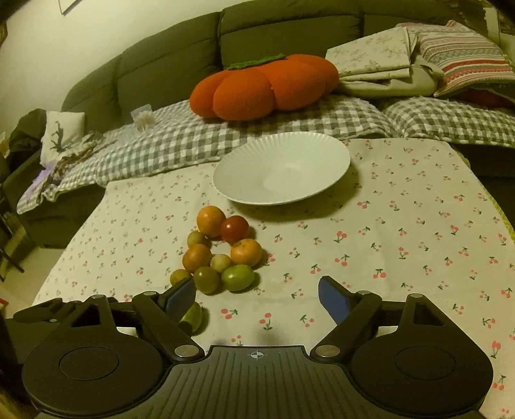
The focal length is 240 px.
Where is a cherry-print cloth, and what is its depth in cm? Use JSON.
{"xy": [408, 221], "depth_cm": 25.6}
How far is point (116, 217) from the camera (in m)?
0.44
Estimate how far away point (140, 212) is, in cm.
42.4
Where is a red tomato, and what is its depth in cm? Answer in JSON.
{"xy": [235, 227], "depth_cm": 29.0}
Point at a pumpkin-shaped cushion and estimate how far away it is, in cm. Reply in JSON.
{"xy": [292, 82], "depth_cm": 40.2}
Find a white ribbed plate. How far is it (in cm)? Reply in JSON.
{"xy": [276, 169], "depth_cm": 40.3}
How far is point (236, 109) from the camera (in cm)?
43.0
